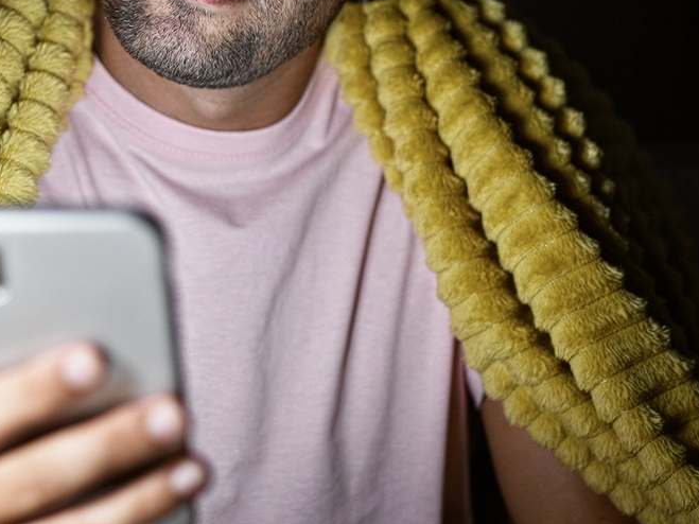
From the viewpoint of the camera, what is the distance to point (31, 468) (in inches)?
22.8

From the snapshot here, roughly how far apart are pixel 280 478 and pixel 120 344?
23.7 inches

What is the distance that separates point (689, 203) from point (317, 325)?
618mm

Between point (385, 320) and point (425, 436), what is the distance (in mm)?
108

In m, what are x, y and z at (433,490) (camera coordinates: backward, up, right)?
(-1.28, -0.20, 0.07)

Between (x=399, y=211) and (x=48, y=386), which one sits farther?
(x=399, y=211)

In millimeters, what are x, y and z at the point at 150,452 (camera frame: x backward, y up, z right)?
(-588, -81, -85)

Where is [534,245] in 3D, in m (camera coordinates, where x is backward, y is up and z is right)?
(-1.19, 0.02, 0.15)

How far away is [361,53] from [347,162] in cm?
11

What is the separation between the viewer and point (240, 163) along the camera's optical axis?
1.25m

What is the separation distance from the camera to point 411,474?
1.27m

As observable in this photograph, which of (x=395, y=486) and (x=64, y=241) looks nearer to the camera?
(x=64, y=241)

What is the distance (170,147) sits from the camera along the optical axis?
4.01 feet

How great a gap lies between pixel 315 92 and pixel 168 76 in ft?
0.59

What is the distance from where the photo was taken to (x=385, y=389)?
4.15 feet

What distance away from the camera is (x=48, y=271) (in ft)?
2.04

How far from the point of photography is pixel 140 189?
1.22 metres

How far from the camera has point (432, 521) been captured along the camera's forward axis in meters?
1.28

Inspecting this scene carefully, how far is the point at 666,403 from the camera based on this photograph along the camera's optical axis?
1.18 meters

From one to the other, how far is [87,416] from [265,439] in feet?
1.93

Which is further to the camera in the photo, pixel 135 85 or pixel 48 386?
pixel 135 85
